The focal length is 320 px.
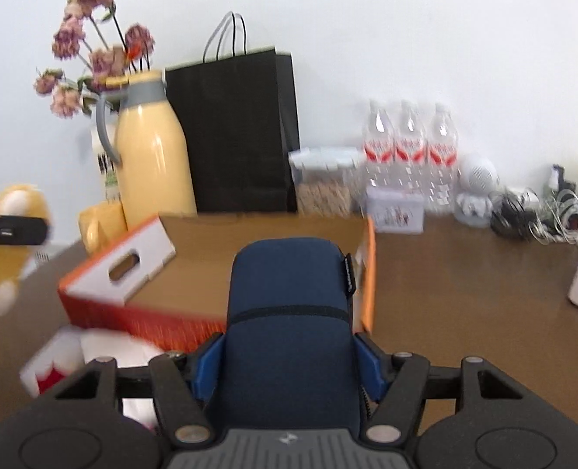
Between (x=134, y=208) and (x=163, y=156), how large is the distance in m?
0.10

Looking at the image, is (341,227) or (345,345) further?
(341,227)

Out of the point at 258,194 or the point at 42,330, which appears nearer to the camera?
the point at 42,330

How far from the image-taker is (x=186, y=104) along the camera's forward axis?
596mm

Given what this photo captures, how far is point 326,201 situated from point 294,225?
0.14 meters

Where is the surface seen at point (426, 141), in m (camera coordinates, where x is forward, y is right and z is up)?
(0.563, 0.260, 0.182)

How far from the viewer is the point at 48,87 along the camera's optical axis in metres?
0.56

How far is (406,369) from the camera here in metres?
0.08

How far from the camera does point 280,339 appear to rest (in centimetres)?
12.2

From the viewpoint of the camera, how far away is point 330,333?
0.12 metres

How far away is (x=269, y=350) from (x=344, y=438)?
7.0cm

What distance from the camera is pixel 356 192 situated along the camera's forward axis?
56.7cm

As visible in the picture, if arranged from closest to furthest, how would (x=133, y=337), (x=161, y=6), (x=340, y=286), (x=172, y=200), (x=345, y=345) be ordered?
1. (x=345, y=345)
2. (x=340, y=286)
3. (x=133, y=337)
4. (x=172, y=200)
5. (x=161, y=6)

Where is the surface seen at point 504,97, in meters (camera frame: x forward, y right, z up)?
(0.510, 0.431, 0.288)

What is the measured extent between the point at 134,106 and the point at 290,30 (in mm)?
347

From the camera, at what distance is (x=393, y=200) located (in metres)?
0.53

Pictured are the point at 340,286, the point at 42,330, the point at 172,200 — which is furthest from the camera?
the point at 172,200

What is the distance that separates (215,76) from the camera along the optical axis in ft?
1.83

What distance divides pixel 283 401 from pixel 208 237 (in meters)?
0.40

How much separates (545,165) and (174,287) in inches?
29.58

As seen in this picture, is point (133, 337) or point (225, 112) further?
point (225, 112)

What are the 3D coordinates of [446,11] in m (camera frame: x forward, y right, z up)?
(0.475, 0.307, 0.452)

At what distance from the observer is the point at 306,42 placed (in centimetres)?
58.1
